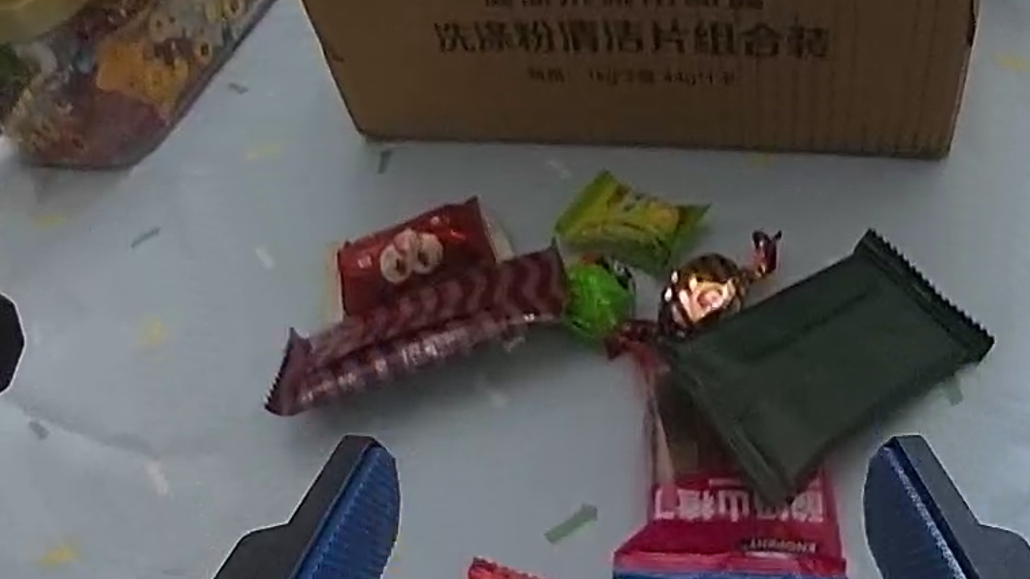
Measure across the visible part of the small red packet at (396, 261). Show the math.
True size ≈ 5.6 cm
Edge pixels: (336, 287), (490, 223)
Size in pixels = sqrt((490 - 336)^2 + (287 - 223)^2) = 167 px
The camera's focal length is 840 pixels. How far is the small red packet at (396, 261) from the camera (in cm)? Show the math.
Depth = focal length * true size / size in pixels = 840 * 5.6 / 167 = 28.2 cm
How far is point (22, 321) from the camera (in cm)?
28.6
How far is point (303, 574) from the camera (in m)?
0.085
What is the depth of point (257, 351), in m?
0.265
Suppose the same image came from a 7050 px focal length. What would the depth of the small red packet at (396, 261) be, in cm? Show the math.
Depth = focal length * true size / size in pixels = 7050 * 5.6 / 167 = 236.4 cm
